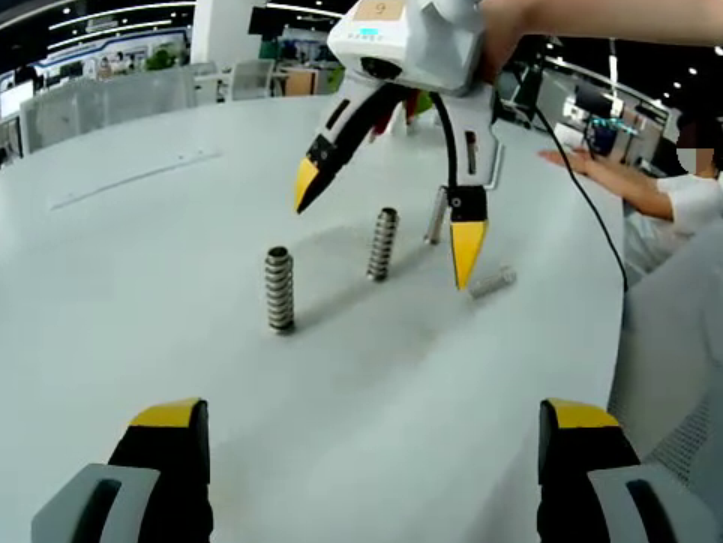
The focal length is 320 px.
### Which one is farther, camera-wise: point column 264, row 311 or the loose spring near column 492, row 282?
loose spring near column 492, row 282

